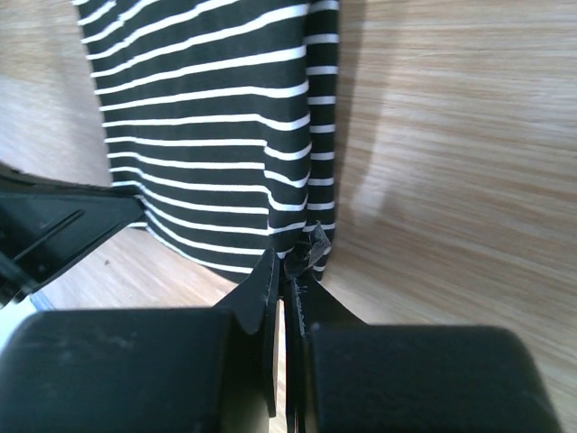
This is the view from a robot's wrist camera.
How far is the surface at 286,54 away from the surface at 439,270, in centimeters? ~8.6 centimeters
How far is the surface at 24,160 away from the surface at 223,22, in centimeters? ~45.2 centimeters
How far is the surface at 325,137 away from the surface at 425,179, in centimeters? ~3.8 centimeters
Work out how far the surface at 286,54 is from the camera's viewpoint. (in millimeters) ~113 millimeters
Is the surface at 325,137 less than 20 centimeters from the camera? Yes
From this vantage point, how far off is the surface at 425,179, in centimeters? ~11.0 centimeters
